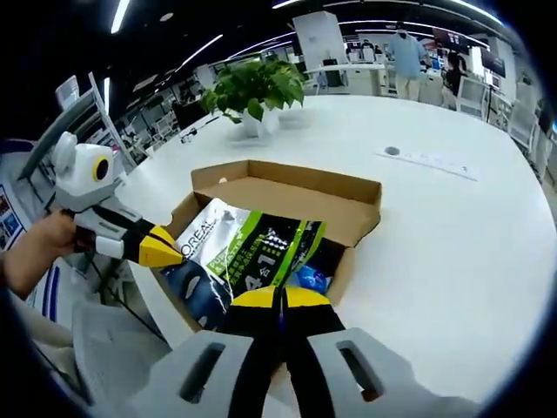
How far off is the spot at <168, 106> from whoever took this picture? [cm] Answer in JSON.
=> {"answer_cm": 459.7}
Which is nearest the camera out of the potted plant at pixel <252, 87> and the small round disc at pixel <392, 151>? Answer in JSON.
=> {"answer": "small round disc"}
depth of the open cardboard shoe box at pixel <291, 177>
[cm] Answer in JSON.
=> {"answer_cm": 36.0}
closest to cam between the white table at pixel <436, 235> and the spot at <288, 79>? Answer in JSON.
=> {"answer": "white table at pixel <436, 235>"}
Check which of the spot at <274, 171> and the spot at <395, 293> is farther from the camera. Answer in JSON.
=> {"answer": "spot at <274, 171>"}
